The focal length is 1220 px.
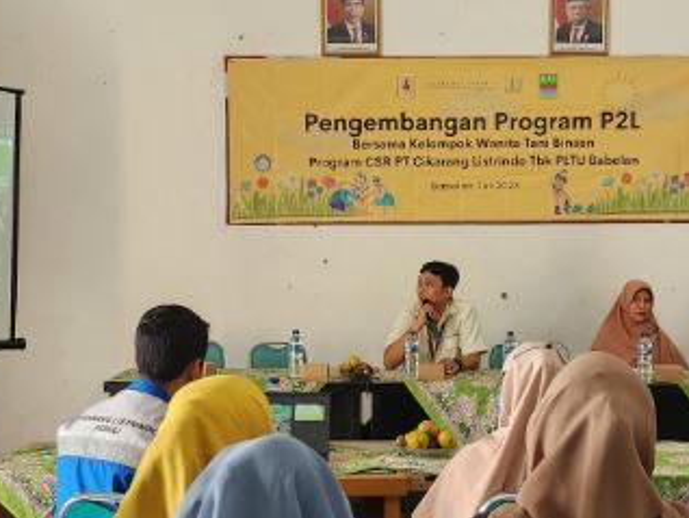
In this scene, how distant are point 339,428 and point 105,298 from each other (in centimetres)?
199

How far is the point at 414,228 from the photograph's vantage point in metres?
6.99

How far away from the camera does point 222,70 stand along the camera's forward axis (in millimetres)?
6985

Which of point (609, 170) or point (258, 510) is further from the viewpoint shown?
point (609, 170)

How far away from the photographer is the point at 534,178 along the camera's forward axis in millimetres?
6933

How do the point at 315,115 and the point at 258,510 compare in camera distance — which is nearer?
the point at 258,510

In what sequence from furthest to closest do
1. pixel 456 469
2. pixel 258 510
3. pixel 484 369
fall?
1. pixel 484 369
2. pixel 456 469
3. pixel 258 510

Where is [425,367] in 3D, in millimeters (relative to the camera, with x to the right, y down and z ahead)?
(396, 525, 5883)

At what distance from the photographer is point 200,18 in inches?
275

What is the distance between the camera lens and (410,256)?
22.9ft

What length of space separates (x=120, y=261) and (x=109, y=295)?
0.21m

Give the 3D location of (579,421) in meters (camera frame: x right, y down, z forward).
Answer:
(0.40, 0.28, 2.07)

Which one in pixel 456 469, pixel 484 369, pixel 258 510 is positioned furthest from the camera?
pixel 484 369

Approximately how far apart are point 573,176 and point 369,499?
3487 mm

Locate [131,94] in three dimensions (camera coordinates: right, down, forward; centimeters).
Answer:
(-121, -94, 703)

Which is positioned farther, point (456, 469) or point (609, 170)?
point (609, 170)

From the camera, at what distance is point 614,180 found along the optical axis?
6.89 meters

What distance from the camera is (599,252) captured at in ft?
22.7

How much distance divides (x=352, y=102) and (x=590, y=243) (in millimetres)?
1585

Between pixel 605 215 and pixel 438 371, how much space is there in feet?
5.80

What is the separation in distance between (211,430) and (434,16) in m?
4.99

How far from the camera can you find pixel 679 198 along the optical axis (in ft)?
22.6

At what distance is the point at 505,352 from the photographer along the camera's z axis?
252 inches
